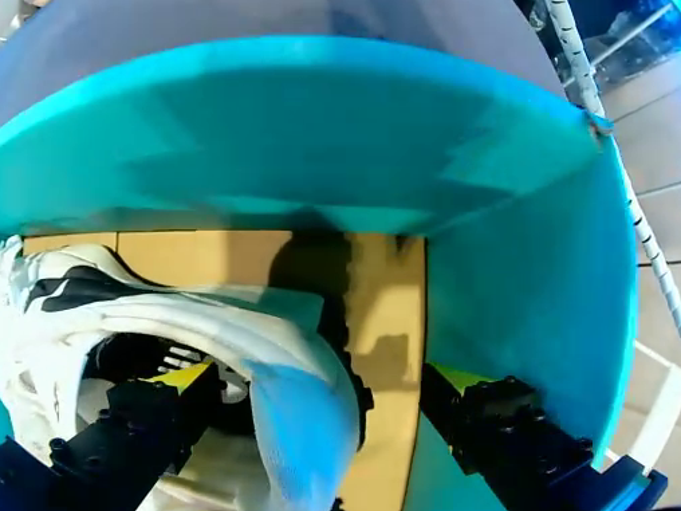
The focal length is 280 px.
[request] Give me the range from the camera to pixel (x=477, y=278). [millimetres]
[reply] 118 millimetres
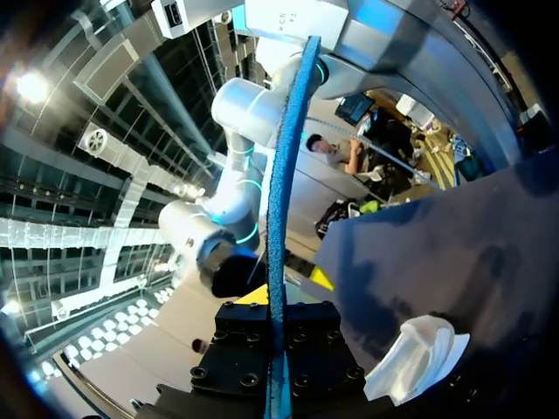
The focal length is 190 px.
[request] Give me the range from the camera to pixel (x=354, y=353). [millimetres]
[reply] 313 millimetres
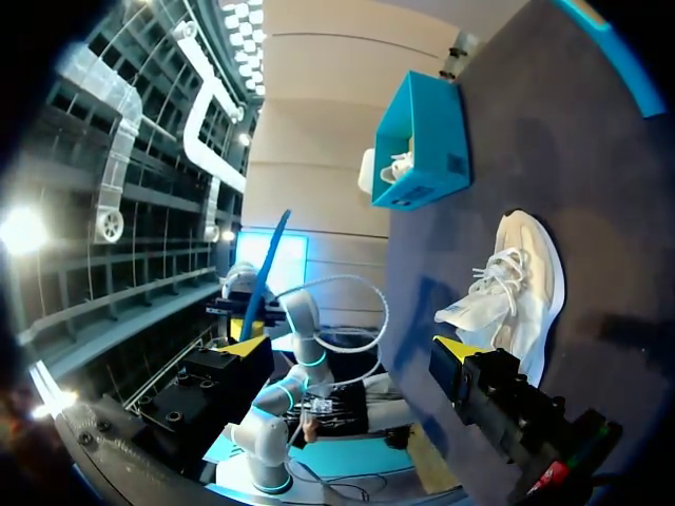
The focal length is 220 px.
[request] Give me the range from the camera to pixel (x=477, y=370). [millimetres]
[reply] 64 millimetres
